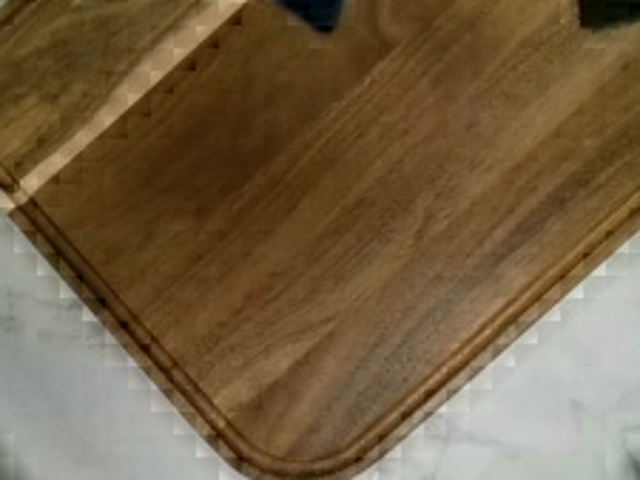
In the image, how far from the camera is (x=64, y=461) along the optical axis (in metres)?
0.458

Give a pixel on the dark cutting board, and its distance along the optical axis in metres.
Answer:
(385,197), 0.451 metres

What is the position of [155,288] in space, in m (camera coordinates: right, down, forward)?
(-0.085, 0.025, 0.451)

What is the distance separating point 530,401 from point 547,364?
21 millimetres

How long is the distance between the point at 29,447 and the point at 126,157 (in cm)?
16.2

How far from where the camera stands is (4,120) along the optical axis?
18.33 inches

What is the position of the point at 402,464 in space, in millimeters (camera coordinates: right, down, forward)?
(42, 116, 453)

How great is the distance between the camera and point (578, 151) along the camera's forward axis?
0.450 m

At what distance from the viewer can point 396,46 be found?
0.458 meters

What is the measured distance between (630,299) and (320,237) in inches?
6.34

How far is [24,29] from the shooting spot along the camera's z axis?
0.471m

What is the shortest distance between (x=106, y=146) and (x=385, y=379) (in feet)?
0.621

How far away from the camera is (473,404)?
454 mm

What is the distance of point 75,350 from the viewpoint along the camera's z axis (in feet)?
1.522

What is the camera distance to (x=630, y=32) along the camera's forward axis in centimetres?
45.4
